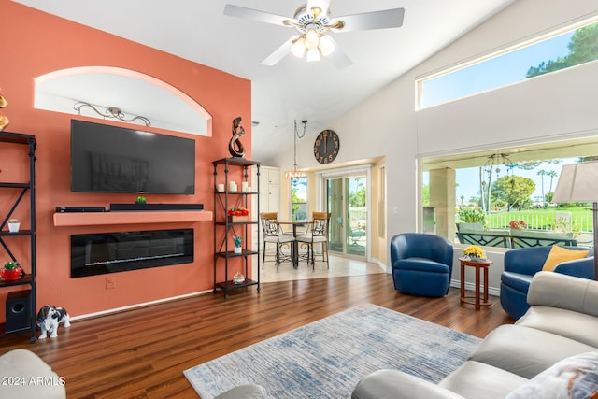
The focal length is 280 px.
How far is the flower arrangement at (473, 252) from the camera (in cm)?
357.4
